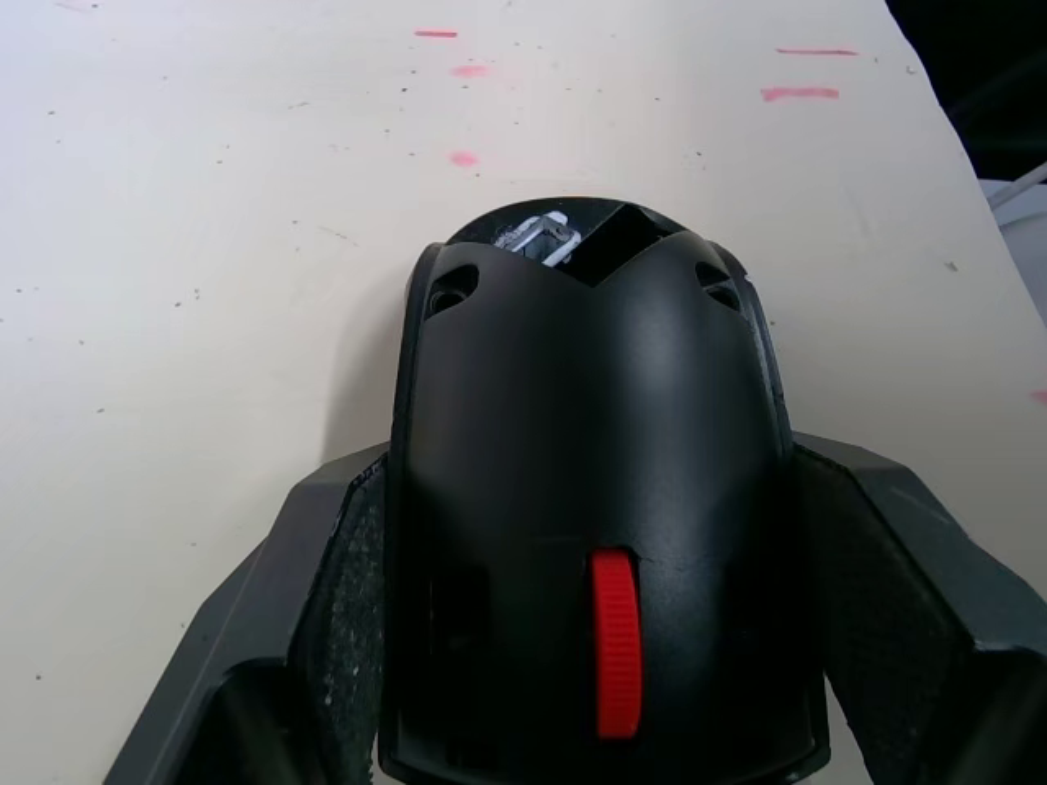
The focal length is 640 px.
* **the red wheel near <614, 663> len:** 0.020 metres
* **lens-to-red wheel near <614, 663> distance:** 0.067 metres
